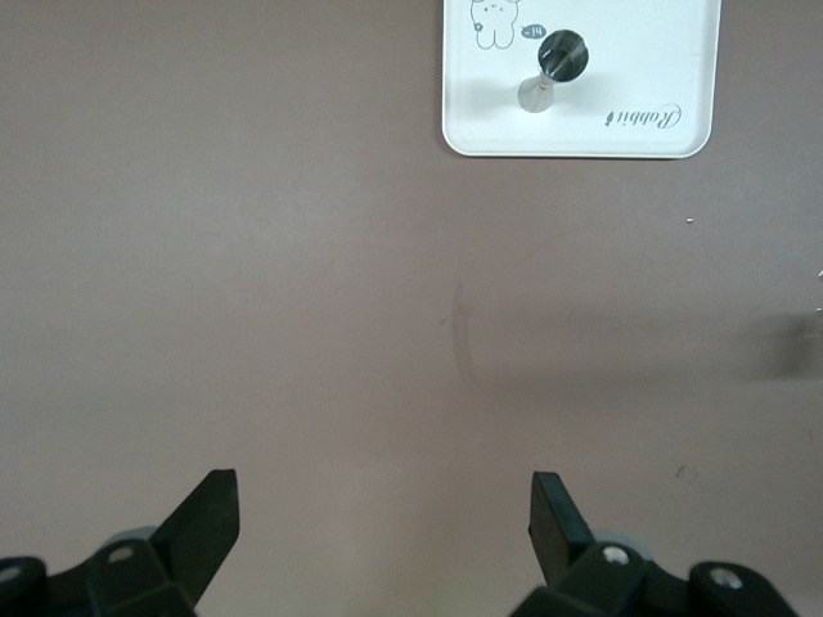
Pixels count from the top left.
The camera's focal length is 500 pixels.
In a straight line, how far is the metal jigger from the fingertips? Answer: Close to 17.5 inches.
